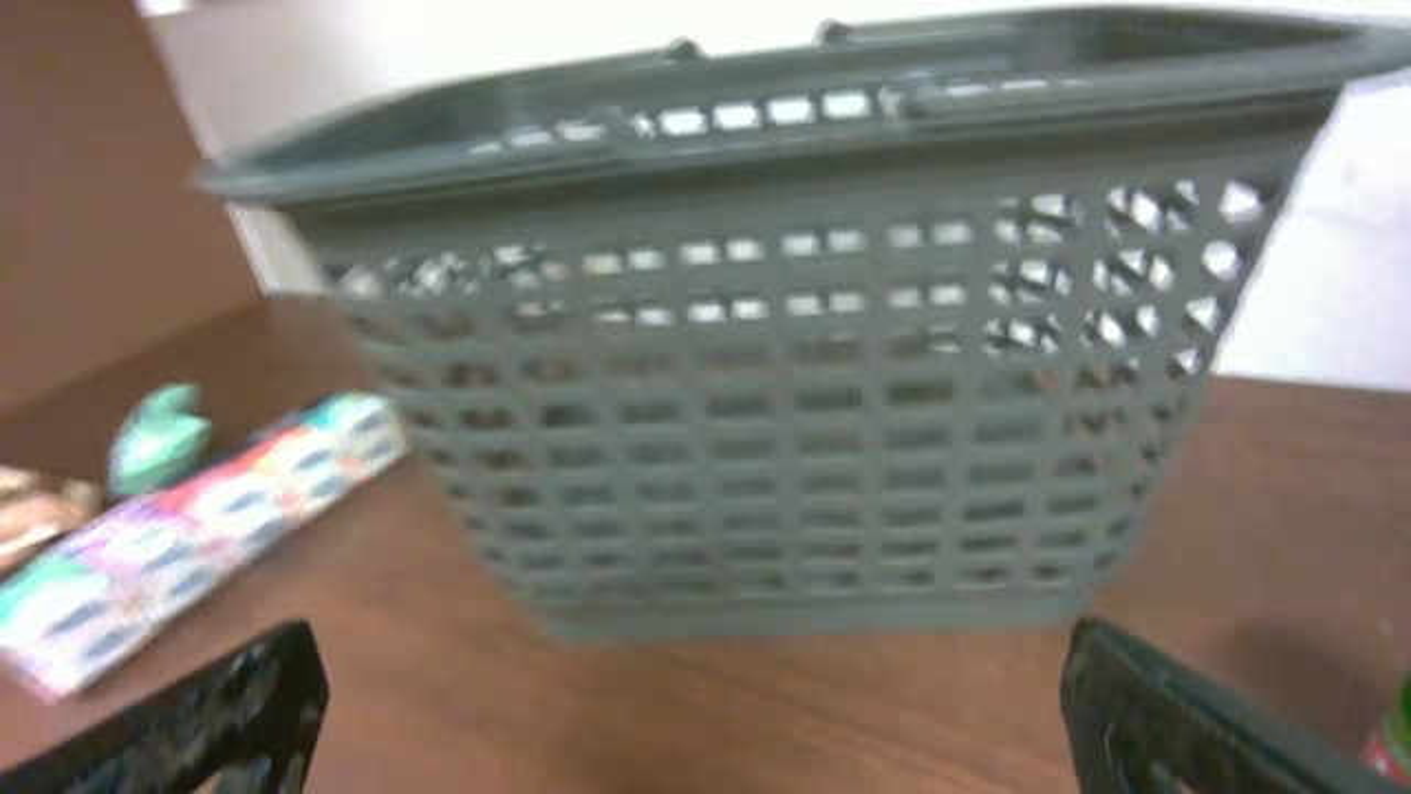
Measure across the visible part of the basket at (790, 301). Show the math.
Real size ≈ 36.1 cm
Edges: (801, 49), (836, 630)
Size in the image = sqrt((836 - 801)^2 + (630 - 49)^2) = 582 px
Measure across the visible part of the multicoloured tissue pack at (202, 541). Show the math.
Real size ≈ 7.2 cm
Edges: (165, 490), (228, 575)
Size in the image = sqrt((228 - 165)^2 + (575 - 490)^2) = 106 px
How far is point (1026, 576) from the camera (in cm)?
35.3
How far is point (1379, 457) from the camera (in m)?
0.468
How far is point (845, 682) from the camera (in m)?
0.369
